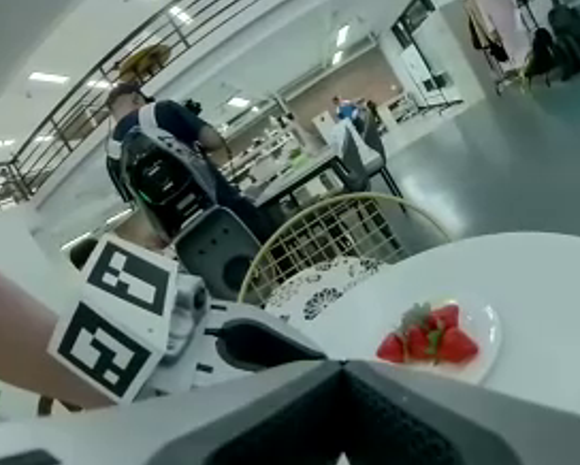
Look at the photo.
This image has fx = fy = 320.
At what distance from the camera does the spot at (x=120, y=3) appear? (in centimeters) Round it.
393 cm
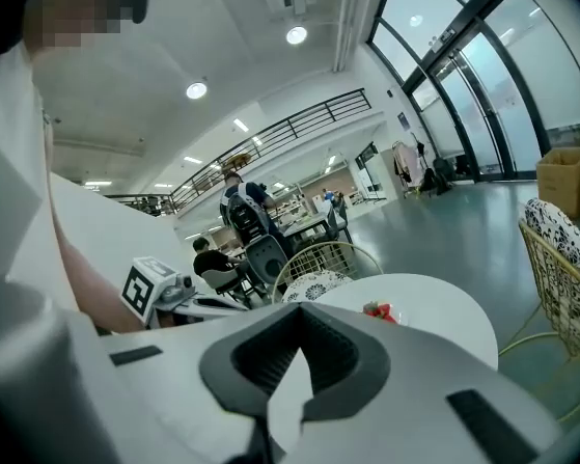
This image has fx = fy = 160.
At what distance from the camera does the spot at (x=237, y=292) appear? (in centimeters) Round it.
221 cm
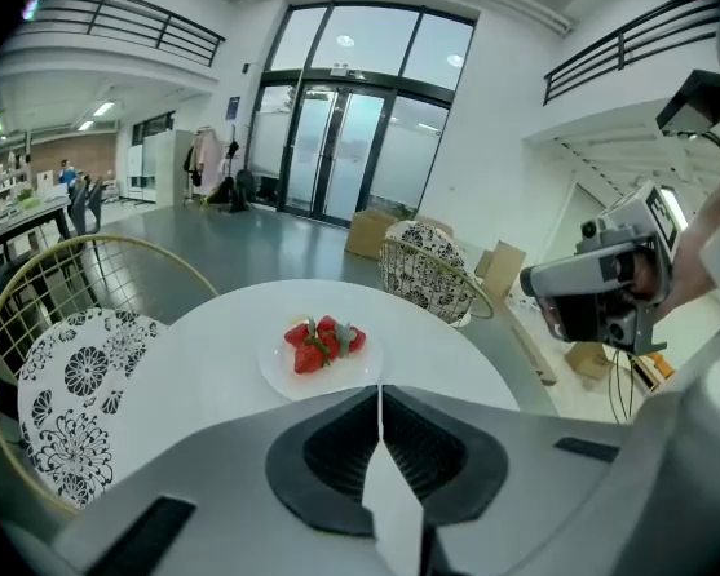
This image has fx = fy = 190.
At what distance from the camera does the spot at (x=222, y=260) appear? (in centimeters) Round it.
184 cm
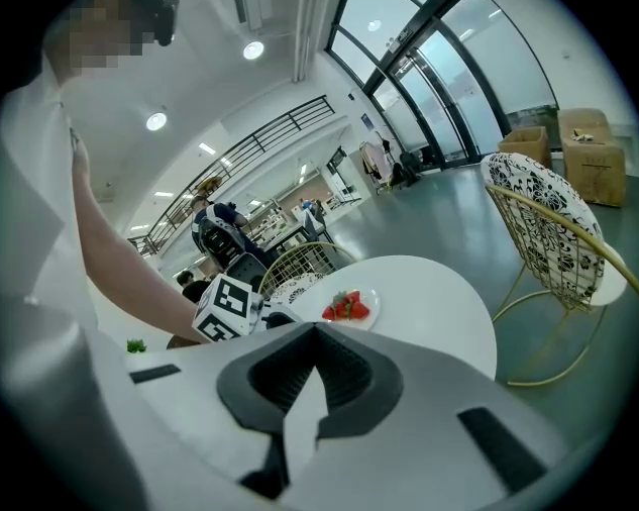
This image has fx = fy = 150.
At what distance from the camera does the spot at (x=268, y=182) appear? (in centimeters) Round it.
429 cm
